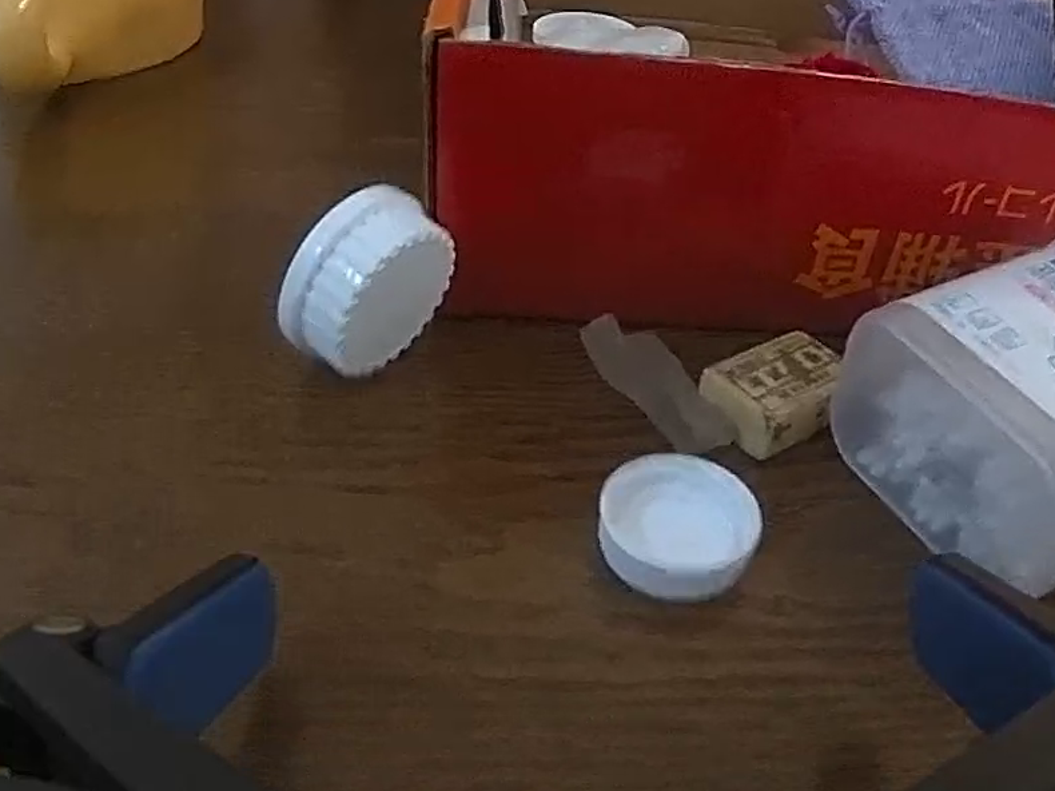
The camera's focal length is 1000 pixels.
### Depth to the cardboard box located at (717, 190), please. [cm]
Estimated at 21.9 centimeters.

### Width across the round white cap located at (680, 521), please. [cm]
roughly 3.0 centimeters

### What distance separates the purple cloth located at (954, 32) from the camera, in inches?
I'd estimate 12.1 inches.

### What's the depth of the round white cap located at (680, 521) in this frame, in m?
Around 0.180 meters.

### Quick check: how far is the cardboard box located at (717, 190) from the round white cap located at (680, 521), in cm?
Estimated: 7.8 centimeters.

